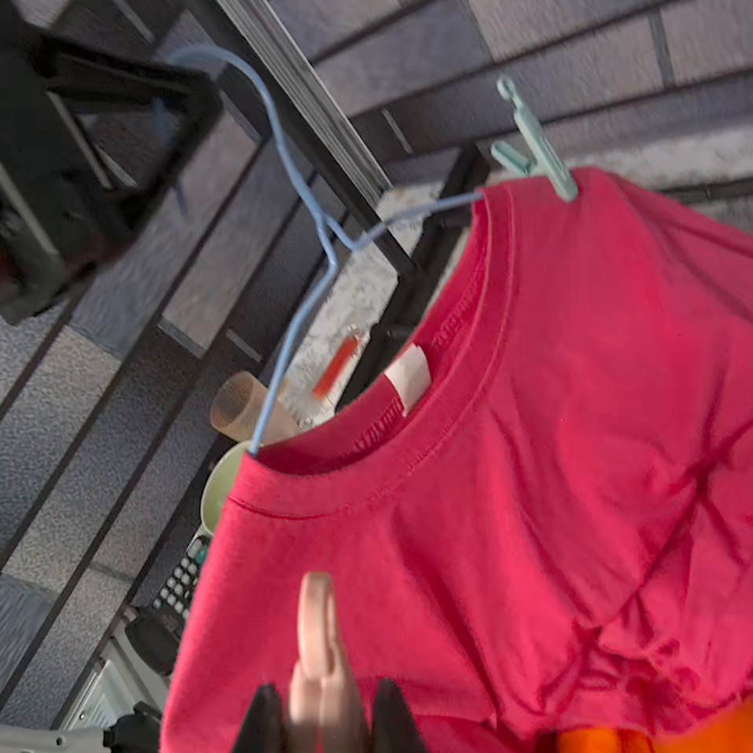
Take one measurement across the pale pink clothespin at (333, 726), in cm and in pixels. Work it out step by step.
Actual size ≈ 1.2 cm
Edge pixels: (287, 726), (367, 726)
Size in pixels = 367 - 287 = 80 px
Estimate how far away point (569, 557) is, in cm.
26.3
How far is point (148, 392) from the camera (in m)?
0.734
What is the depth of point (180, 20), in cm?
67.8
